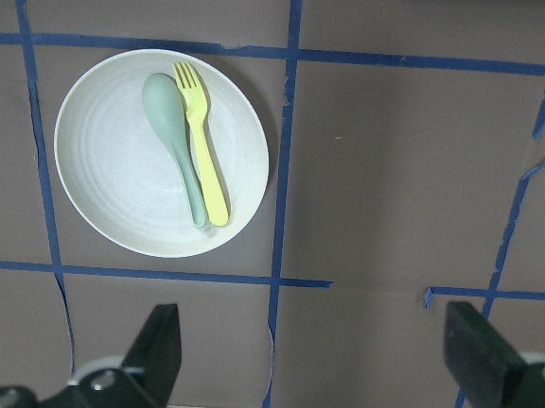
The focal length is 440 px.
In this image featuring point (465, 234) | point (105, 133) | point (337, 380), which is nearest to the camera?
point (105, 133)

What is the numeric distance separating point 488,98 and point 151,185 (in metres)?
0.335

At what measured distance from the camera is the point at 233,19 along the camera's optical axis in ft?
1.284

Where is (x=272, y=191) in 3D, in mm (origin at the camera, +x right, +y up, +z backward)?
(0, 13, -450)

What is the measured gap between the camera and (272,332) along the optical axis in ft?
1.682

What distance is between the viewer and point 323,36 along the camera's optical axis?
39.3 cm

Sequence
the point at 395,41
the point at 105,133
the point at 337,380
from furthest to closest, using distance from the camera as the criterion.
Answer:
the point at 337,380
the point at 105,133
the point at 395,41

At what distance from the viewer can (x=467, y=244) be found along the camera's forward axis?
0.465 meters

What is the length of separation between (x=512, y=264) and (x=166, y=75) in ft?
1.332

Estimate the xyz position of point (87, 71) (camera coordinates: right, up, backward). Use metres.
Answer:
(-0.159, 0.114, -0.383)

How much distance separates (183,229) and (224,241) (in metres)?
0.046

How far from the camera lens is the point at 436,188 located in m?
0.442

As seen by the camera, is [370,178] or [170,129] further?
[370,178]

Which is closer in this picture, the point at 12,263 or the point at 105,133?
the point at 105,133

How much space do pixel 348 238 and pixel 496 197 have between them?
0.154 m

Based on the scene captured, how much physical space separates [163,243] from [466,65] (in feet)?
1.104

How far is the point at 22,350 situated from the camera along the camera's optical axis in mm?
532

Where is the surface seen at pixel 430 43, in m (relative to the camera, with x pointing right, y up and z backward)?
(0.141, 0.143, -0.393)

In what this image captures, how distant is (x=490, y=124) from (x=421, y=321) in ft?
0.754

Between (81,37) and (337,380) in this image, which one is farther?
(337,380)

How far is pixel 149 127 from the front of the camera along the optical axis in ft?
1.400

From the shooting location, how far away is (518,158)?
1.407ft

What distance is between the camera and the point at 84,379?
3.89 inches
